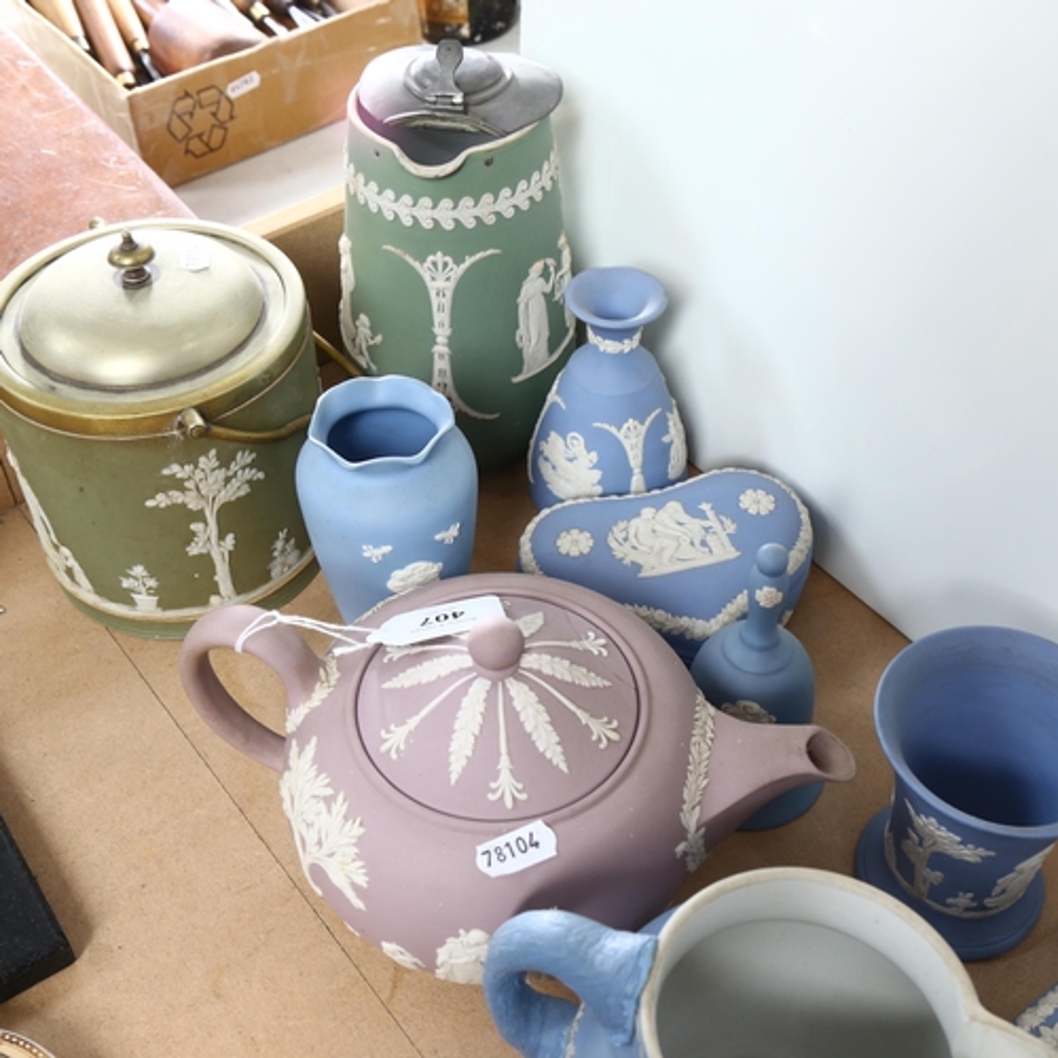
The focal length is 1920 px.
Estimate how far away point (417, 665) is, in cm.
69.1
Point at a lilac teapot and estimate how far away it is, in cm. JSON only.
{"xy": [498, 758], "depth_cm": 66.4}
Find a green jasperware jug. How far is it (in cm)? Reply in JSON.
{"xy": [460, 235], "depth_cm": 81.5}
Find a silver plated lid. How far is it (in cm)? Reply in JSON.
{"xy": [458, 89], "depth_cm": 79.7}
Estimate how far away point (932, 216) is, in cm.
73.5
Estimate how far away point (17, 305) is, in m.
0.79
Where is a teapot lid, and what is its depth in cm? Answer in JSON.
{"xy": [502, 712], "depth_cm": 67.0}
